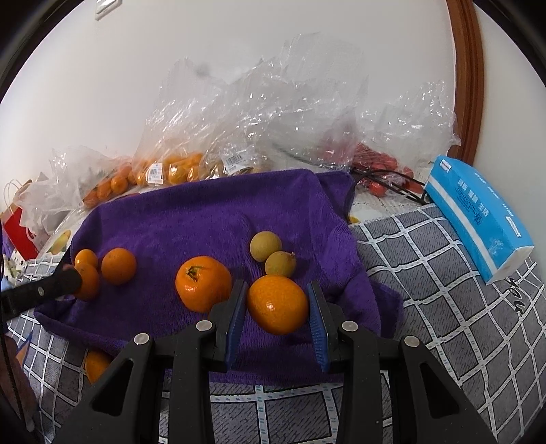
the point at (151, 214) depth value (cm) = 24.9
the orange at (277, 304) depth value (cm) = 9.9
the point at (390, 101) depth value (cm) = 31.3
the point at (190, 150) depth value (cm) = 31.9
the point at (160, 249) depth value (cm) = 20.5
